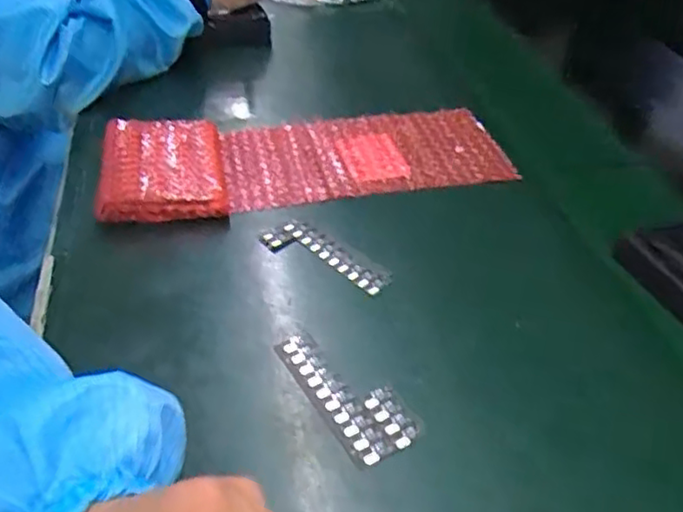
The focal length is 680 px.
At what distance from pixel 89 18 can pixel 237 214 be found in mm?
270

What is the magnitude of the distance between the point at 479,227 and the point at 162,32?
38.8 cm

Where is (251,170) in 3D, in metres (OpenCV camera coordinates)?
(-0.075, -0.071, 0.567)

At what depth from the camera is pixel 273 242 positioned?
1.627 feet

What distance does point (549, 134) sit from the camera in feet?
3.300

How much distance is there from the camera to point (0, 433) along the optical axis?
0.275 m

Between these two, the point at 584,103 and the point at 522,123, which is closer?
the point at 584,103

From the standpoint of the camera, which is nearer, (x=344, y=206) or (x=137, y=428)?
(x=137, y=428)

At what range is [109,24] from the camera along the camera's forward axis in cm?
63.7

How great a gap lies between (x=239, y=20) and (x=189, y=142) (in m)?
0.285

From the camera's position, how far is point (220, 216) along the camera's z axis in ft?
1.678

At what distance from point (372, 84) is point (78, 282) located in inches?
20.05

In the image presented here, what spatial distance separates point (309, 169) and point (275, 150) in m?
0.041

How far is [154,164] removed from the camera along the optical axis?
0.536m

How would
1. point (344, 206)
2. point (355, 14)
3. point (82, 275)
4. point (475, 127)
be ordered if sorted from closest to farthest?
point (82, 275)
point (344, 206)
point (475, 127)
point (355, 14)

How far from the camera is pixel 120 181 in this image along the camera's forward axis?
515 mm

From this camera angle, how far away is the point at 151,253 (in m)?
0.481

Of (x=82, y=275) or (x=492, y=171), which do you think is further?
(x=492, y=171)

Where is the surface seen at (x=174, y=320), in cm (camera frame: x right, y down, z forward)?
(-10.8, 4.2, 44.1)

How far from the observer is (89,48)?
24.90 inches

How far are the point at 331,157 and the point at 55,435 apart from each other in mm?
359

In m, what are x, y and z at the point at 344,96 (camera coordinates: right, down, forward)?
(0.004, -0.213, 0.908)

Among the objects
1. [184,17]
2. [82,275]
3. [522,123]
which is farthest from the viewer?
[522,123]
